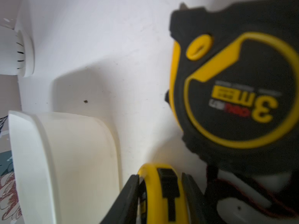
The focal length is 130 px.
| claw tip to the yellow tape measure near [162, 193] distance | 0.014 metres |
